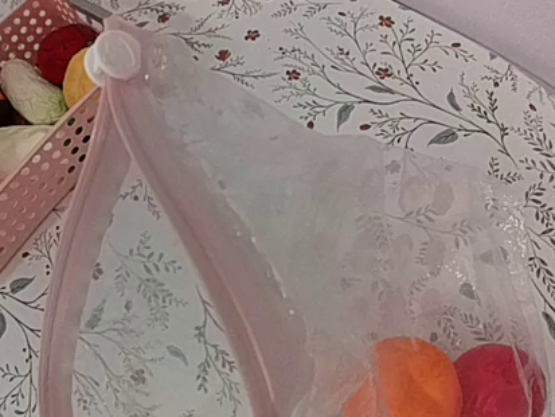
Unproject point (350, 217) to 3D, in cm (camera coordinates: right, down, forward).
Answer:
(5.9, 0.7, 37.3)

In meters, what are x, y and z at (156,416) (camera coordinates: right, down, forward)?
(-0.096, 0.165, 0.330)

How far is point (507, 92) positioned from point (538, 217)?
0.14 m

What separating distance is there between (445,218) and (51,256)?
357 millimetres

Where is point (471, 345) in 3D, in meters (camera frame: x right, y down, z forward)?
(0.153, 0.105, 0.328)

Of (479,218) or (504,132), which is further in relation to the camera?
(504,132)

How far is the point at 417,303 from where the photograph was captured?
341mm

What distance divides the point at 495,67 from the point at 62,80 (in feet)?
1.48

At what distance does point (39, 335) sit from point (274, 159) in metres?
0.27

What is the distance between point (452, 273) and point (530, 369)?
4.01 inches

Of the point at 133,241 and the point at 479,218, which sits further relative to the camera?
the point at 133,241

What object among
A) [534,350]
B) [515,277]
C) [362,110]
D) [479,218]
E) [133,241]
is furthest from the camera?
[362,110]

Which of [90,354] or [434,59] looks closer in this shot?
[90,354]

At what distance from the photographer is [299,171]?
399mm

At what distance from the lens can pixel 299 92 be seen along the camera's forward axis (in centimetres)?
43.6

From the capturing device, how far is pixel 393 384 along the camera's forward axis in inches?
11.67

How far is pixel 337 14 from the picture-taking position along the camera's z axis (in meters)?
0.47

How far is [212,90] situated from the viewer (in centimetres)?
44.5

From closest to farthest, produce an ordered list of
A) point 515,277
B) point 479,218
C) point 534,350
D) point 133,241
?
point 534,350 < point 515,277 < point 479,218 < point 133,241

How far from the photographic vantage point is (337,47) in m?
0.45

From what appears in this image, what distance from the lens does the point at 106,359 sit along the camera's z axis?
0.35 metres

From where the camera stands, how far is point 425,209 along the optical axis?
1.222 ft

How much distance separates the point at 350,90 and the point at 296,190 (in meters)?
0.12
